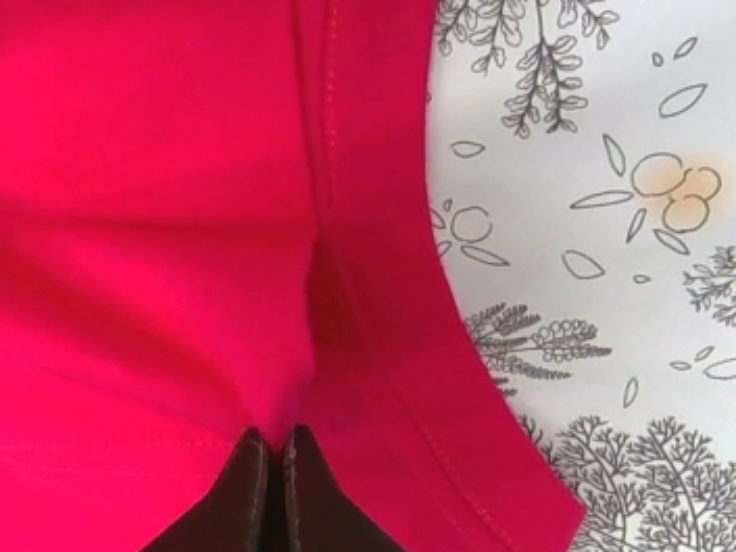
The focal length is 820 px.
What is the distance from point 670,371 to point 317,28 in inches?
4.02

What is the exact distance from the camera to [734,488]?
7.37 inches

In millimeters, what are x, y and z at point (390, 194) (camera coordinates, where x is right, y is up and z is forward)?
(4, 17, 172)

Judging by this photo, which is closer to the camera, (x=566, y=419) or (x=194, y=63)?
(x=194, y=63)

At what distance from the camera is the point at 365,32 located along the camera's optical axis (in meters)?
0.160

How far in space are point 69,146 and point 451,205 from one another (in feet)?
0.264

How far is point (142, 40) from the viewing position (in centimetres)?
16.0

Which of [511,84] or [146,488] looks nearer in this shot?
[511,84]

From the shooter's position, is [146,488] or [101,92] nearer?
[101,92]

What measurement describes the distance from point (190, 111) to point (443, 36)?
0.168ft

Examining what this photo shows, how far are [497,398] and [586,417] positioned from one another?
0.020 meters

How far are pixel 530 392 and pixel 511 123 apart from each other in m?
0.060

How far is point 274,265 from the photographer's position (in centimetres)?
17.2

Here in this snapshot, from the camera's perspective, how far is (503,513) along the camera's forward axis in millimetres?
193

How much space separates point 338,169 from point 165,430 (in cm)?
7.2

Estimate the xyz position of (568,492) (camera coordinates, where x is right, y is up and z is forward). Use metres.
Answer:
(0.046, -0.051, 0.193)

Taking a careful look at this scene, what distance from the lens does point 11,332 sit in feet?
0.583

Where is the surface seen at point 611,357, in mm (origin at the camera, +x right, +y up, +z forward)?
(52, -18, 180)

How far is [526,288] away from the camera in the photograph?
17.8 cm

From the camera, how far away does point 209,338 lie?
17.1 cm

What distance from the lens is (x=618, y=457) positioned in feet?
0.619
